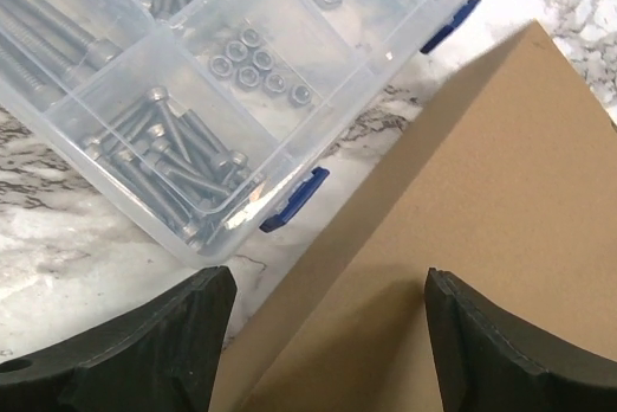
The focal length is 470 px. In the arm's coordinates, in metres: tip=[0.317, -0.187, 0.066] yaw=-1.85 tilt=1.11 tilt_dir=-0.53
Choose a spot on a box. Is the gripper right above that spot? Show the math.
Box: at (190, 65)
Where the gripper would land: (326, 281)
Offset right in the picture ≈ -0.040 m
Offset up in the picture ≈ 0.090 m
Picture right, in the arm's axes = (cos(yaw), sin(yaw)) = (cos(-1.85), sin(-1.85)) = (-0.276, -0.961)
Picture up, in the arm's axes = (-sin(yaw), cos(yaw)) = (0.961, -0.276)
Move = offset right × picture right + offset up × picture up = -0.040 × (-0.276, -0.961) + 0.090 × (0.961, -0.276) = (0.098, 0.014) m
Goal = tip + move = (0.317, -0.187) + (0.098, 0.014) = (0.415, -0.173) m
Length of the move = √(0.098² + 0.014²) = 0.099 m
Lined up (within 0.02 m)? 0.099 ≥ 0.02, so no
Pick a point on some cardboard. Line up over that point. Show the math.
Cardboard: at (513, 187)
Where the gripper would land: (326, 281)
Offset right in the picture ≈ 0.072 m
Offset up in the picture ≈ 0.037 m
Picture right, in the arm's axes = (cos(yaw), sin(yaw)) = (cos(-1.85), sin(-1.85)) = (-0.276, -0.961)
Picture up, in the arm's axes = (-sin(yaw), cos(yaw)) = (0.961, -0.276)
Move = offset right × picture right + offset up × picture up = 0.072 × (-0.276, -0.961) + 0.037 × (0.961, -0.276) = (0.016, -0.079) m
Goal = tip + move = (0.317, -0.187) + (0.016, -0.079) = (0.333, -0.266) m
Length of the move = √(0.016² + (-0.079)²) = 0.081 m
Lined up before moving (within 0.02 m)? 0.081 ≥ 0.02, so no
